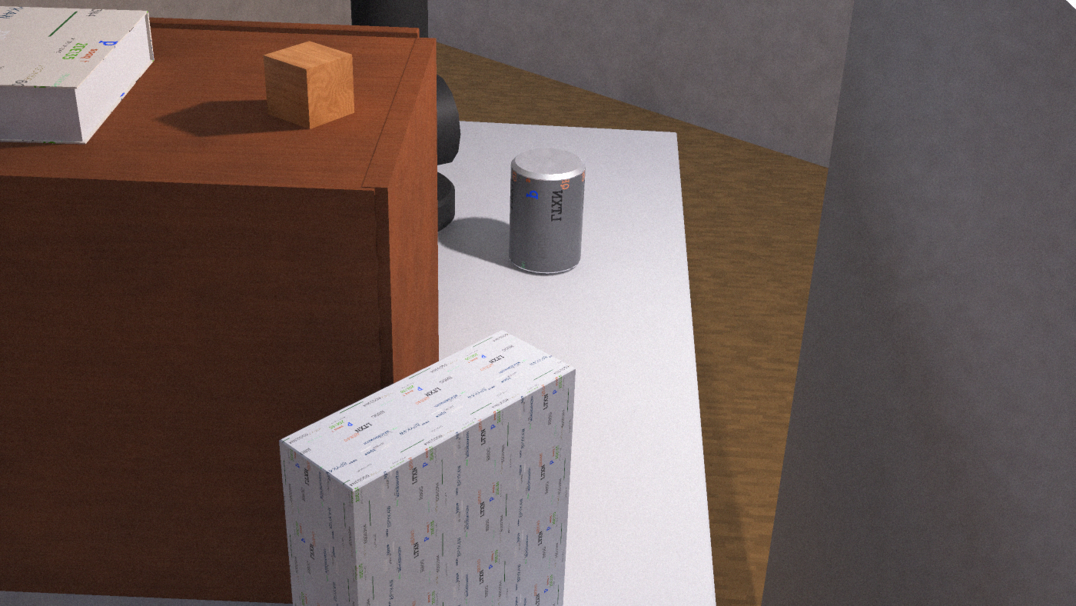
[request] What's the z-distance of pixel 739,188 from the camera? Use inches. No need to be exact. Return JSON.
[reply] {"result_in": 145}
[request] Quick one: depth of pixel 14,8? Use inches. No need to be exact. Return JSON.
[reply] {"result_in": 34}
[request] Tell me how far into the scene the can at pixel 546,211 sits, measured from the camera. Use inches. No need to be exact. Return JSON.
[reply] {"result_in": 49}
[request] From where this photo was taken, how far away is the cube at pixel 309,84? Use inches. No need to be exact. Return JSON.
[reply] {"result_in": 30}
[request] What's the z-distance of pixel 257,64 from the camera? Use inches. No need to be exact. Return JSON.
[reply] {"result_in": 35}
